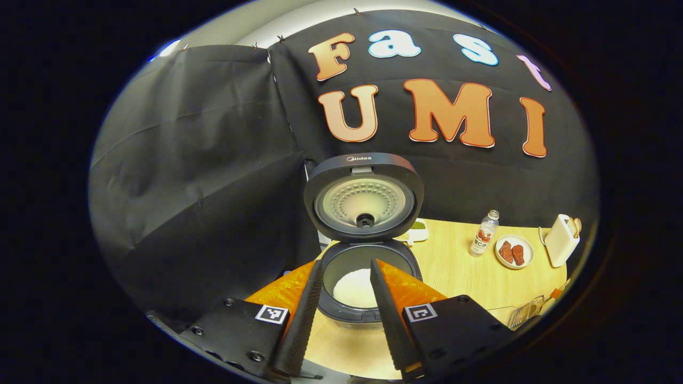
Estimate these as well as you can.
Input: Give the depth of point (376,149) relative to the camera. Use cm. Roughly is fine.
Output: approx. 78 centimeters
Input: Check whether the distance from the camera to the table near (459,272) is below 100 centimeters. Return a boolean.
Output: true
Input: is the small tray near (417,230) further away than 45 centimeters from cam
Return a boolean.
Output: true
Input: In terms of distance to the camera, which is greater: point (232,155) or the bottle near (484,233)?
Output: point (232,155)
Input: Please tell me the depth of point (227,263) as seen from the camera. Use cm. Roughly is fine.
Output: approx. 62 centimeters
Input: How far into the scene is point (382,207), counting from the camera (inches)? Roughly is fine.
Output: approx. 14 inches
